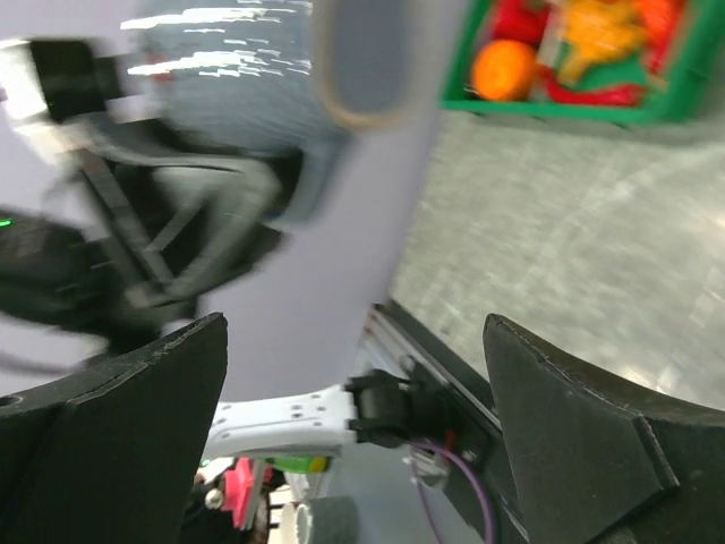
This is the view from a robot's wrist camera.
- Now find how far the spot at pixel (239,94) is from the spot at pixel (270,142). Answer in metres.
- 0.019 metres
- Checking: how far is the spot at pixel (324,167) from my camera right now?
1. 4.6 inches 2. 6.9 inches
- 2. 6.9 inches
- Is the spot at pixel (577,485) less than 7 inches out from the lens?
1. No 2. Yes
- 2. Yes
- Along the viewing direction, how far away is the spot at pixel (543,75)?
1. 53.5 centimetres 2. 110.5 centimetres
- 1. 53.5 centimetres
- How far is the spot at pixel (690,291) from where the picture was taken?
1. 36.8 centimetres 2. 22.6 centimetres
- 1. 36.8 centimetres
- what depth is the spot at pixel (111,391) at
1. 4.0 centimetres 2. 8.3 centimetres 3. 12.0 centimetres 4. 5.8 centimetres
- 2. 8.3 centimetres
